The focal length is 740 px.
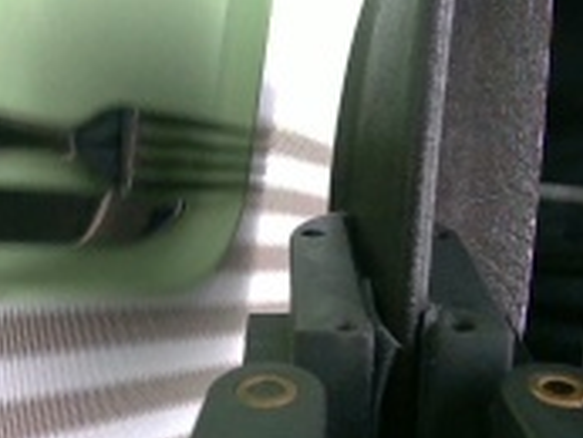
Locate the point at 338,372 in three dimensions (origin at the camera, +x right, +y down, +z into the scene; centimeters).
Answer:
(0.5, 1.7, 7.9)

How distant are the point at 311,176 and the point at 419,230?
8.71 inches

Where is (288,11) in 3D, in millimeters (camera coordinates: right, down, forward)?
(-1, -79, 280)

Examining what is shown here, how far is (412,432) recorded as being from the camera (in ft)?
0.27

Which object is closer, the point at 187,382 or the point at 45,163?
the point at 45,163

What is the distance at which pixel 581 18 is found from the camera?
179.7cm

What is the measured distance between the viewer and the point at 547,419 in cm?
6.7

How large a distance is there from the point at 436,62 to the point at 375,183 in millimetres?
22

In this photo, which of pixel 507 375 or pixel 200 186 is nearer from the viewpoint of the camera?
pixel 507 375

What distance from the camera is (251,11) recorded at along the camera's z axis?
23.9cm

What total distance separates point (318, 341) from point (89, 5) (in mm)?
142

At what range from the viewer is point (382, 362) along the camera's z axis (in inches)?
3.31

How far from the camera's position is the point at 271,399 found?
7.1 centimetres

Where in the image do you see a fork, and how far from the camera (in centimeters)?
(149, 146), 21.4 centimeters

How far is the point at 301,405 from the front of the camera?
0.07 m

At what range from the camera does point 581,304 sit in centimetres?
179.0

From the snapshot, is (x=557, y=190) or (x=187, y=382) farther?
(x=557, y=190)

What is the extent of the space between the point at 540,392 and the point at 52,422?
15.9 cm
